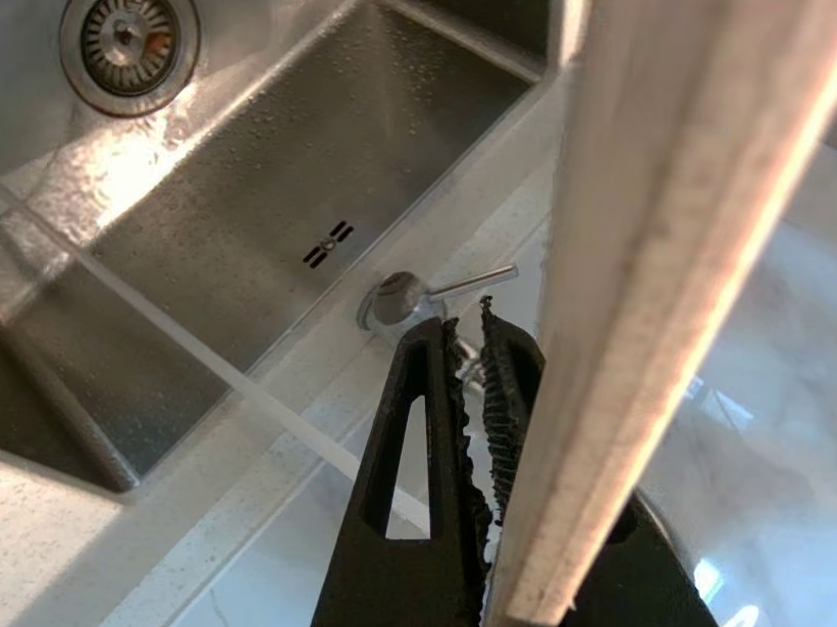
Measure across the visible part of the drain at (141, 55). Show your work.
True span: about 10.8 cm
Opposite edges: (61, 55), (196, 55)
Span in pixels = 196 - 61 = 135 px
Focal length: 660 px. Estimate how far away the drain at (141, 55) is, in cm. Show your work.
Distance from the camera = focal length * true span / span in pixels = 660 * 10.8 / 135 = 52.8 cm
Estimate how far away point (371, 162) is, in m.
0.577
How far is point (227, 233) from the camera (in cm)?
56.6
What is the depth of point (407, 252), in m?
0.561
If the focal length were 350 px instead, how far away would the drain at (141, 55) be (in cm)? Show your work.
Distance from the camera = focal length * true span / span in pixels = 350 * 10.8 / 135 = 28.0 cm
